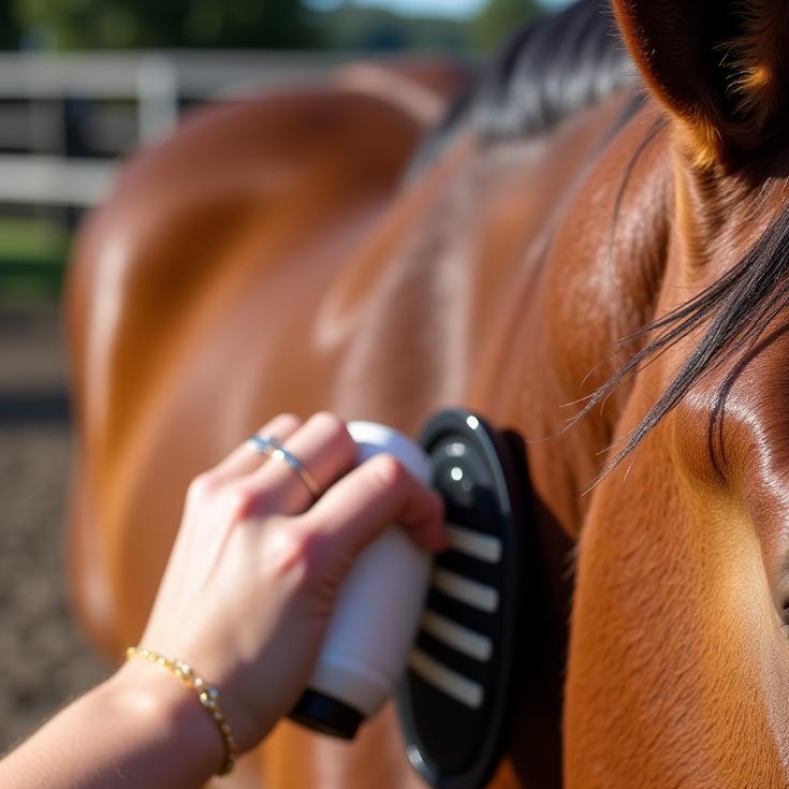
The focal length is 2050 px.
Operator: I want to know how far the gold beaded bracelet is from the camera. Measure in mm. A rough figure will do. Number only.
Robot: 835
Operator: Which of the two, the surface at (374, 744) or the surface at (755, 289), is further from the camera?
Robot: surface at (374, 744)
Operator: Where along the depth axis is the surface at (448, 778), counting from the camera (mm)? A rough figure will do. Number only.
Robot: 992
Operator: the depth at the surface at (267, 490) (mm)? A rough figure will do. Number only.
Robot: 888
Operator: I'd like to know the distance between the surface at (755, 289) and the gold beaded bracelet seen at (200, 692). Measure in mm. A rough figure will do. Number only.
Robot: 276
